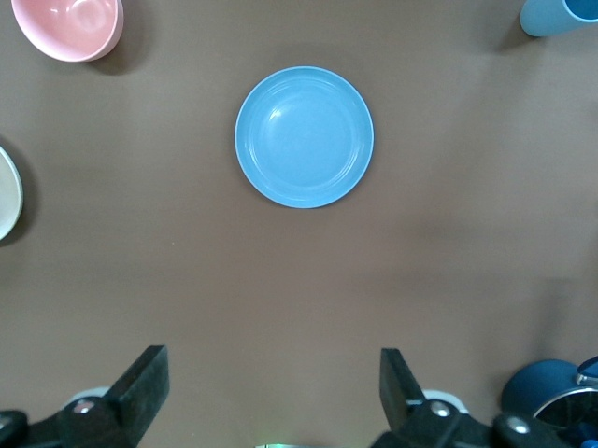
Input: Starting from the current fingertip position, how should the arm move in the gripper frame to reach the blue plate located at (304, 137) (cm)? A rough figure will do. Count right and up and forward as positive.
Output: (+2, +15, +39)
